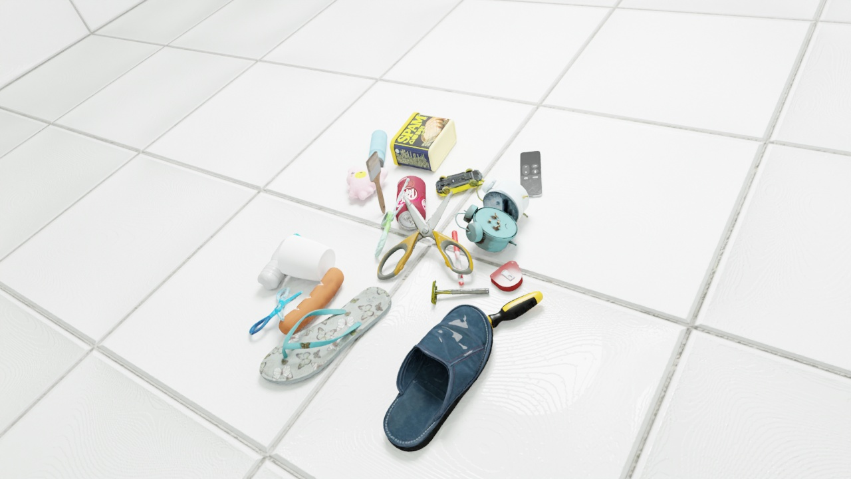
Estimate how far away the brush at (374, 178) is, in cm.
127.8
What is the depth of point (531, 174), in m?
1.303
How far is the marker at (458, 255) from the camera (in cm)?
117.8
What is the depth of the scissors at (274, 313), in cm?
115.6
